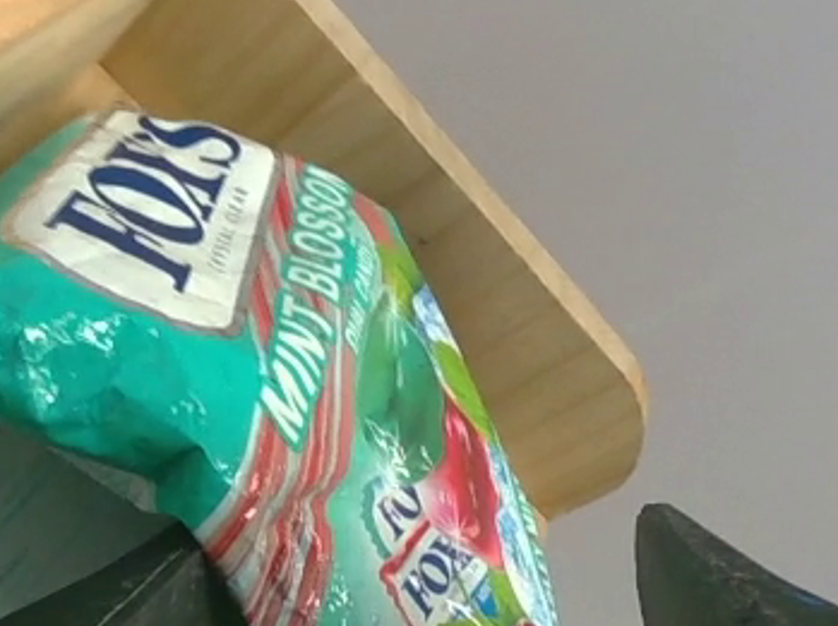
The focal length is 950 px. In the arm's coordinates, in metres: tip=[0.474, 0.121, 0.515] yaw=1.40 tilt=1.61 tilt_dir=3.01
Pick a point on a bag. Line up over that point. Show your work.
Bag: at (174, 301)
Spot straight below the gripper: (408, 538)
Offset right in the image ~ -0.054 m
Offset up in the image ~ 0.007 m
Image right, in the arm's axes = (cos(yaw), sin(yaw)) = (cos(1.40), sin(1.40)) = (0.170, 0.985)
Image up, in the arm's axes = (-sin(yaw), cos(yaw)) = (-0.985, 0.170)
Move = offset right * image right + offset up * image up = -0.054 * (0.170, 0.985) + 0.007 * (-0.985, 0.170) = (-0.016, -0.052) m
Goal = tip + move = (0.474, 0.121) + (-0.016, -0.052) = (0.458, 0.069) m
Distance to move = sqrt((-0.016)**2 + (-0.052)**2) = 0.054 m
Already lined up (within 0.02 m)? 0.054 >= 0.02, so no
